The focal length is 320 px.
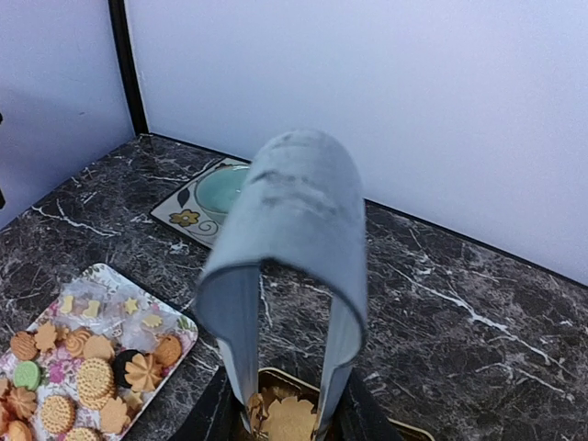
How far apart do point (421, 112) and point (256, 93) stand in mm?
297

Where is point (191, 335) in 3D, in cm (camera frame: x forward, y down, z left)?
(33.3, 13.0, 10.7)

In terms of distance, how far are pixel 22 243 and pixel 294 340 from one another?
527 millimetres

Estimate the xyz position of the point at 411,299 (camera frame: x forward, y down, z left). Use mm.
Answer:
(383, 102, -165)

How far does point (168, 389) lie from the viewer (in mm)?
293

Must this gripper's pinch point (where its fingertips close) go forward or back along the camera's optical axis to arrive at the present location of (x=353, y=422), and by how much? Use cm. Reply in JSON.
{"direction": "back", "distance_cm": 2.9}

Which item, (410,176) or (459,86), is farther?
(410,176)

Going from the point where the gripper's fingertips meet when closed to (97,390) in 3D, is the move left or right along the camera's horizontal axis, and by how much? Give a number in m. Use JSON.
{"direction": "left", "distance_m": 0.197}

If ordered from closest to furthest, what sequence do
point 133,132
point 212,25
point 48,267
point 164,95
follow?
point 48,267 → point 212,25 → point 164,95 → point 133,132

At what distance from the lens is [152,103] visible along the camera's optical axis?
723 mm

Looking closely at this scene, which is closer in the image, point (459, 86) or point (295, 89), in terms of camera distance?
point (459, 86)

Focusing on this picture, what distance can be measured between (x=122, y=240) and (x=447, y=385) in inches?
19.80

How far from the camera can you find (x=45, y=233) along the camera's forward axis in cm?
47.0

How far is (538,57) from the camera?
0.28m

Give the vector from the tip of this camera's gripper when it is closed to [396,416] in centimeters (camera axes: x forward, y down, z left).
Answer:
(17.6, 15.0, -11.5)

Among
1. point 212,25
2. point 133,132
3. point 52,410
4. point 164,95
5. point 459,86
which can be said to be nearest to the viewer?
point 52,410

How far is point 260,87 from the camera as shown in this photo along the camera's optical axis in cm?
53.9

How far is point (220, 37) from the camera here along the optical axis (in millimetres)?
514

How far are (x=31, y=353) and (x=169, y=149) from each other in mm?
522

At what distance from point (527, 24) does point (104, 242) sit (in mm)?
696

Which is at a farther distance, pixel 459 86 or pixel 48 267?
pixel 48 267

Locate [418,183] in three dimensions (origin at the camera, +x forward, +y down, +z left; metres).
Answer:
(0.486, -0.063, -0.219)

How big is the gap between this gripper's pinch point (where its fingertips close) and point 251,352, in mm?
26

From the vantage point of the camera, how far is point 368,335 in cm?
34.6

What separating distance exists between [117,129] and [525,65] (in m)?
0.88

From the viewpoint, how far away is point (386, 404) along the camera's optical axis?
28.2cm

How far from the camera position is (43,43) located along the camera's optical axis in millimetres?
463
